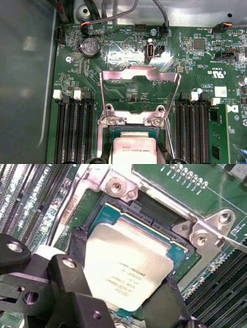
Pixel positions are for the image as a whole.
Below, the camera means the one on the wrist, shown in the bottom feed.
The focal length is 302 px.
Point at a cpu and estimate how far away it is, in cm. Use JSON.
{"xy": [124, 272], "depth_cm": 15.0}
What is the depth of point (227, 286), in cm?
15.8
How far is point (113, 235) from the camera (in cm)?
13.7
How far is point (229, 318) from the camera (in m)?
0.171
